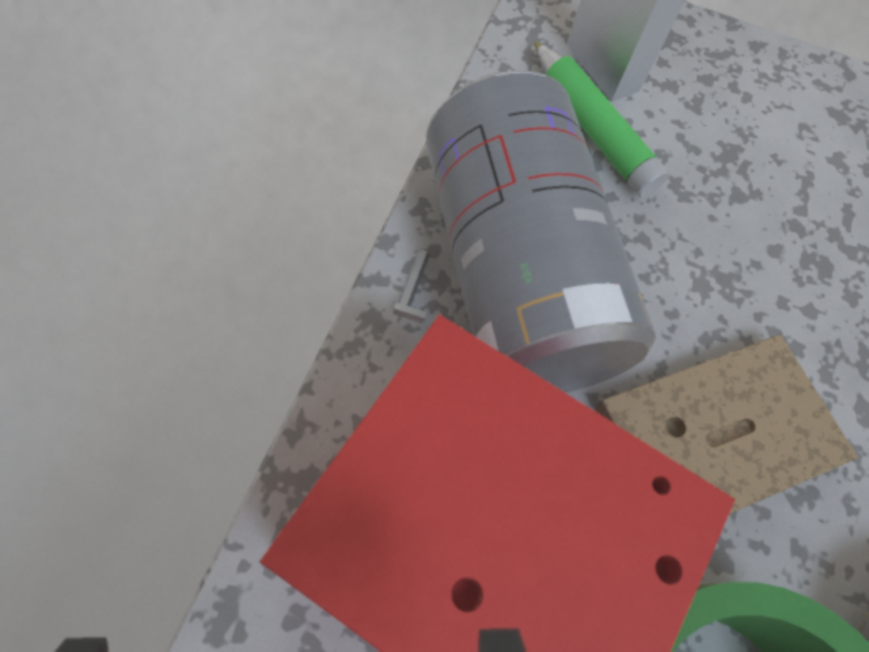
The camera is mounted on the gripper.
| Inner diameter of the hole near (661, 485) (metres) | 0.005 metres |
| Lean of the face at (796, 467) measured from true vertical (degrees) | 90° |
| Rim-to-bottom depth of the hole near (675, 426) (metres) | 0.007 metres |
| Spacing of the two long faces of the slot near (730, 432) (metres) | 0.006 metres |
